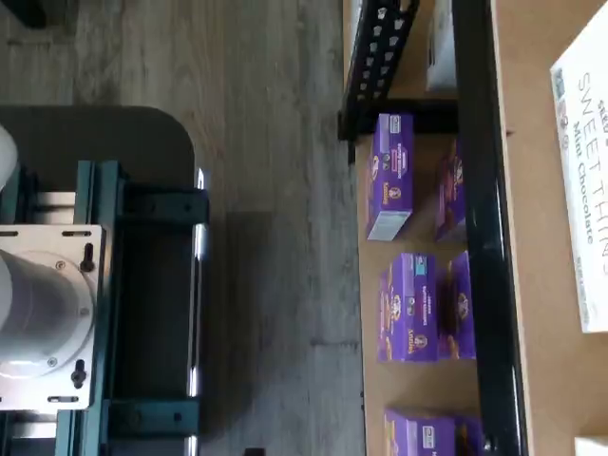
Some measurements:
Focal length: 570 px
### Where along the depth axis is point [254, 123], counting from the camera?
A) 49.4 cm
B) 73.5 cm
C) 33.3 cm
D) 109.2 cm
D

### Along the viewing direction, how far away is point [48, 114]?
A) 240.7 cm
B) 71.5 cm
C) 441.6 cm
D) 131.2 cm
B

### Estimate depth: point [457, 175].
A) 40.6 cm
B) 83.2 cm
B

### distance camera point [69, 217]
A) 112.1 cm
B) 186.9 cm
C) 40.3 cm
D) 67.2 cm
D

